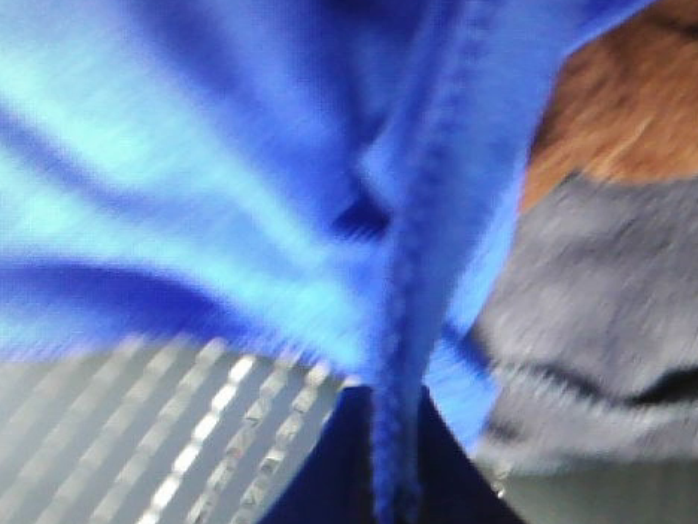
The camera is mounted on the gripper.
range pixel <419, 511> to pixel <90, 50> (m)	0.117
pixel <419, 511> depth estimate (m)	0.081
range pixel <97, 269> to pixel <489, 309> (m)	0.103
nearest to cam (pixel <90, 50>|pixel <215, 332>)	pixel <90, 50>
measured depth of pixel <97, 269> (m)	0.199
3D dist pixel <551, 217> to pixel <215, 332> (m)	0.100
